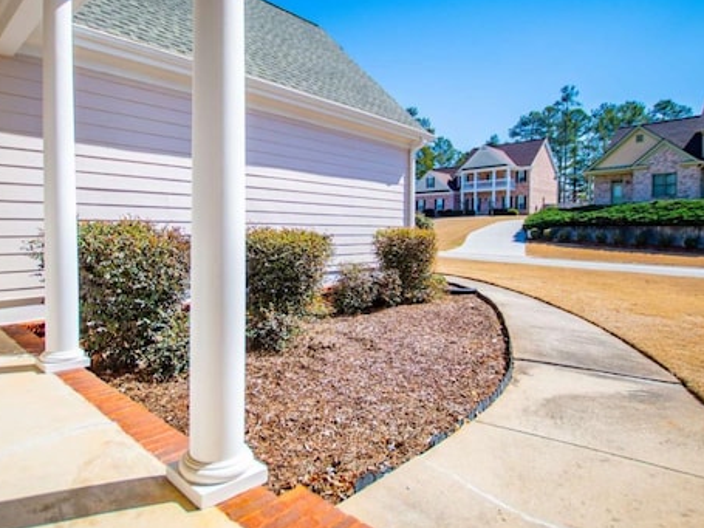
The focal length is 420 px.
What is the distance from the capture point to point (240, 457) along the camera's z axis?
6.40 ft

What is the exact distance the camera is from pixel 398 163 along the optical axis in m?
10.3

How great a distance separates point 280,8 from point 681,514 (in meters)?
12.0

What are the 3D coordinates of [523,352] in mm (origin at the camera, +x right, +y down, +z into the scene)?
(1979, 1016, 5138)

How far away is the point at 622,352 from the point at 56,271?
6.11m

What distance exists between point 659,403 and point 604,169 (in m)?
32.2

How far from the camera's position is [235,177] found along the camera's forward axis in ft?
6.04

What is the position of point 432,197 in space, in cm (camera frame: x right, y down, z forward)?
(943, -809, 5119)

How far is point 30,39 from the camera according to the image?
455cm

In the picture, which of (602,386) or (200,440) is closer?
(200,440)

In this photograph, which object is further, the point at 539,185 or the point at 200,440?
the point at 539,185

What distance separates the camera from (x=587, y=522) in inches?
90.8

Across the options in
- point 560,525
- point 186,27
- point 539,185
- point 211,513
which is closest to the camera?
point 211,513

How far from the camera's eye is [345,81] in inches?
381

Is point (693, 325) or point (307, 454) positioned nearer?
point (307, 454)

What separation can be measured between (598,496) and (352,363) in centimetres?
246

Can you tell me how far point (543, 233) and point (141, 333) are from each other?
2550 cm

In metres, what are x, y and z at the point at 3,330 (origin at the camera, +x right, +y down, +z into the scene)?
(-3.91, 0.74, 4.49)

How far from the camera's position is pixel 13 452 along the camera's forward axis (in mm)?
2177

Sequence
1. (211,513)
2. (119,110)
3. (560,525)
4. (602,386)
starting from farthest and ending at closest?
(119,110) → (602,386) → (560,525) → (211,513)

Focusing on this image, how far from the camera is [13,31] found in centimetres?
404

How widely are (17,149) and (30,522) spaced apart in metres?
4.73

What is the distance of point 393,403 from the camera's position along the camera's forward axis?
3631 millimetres
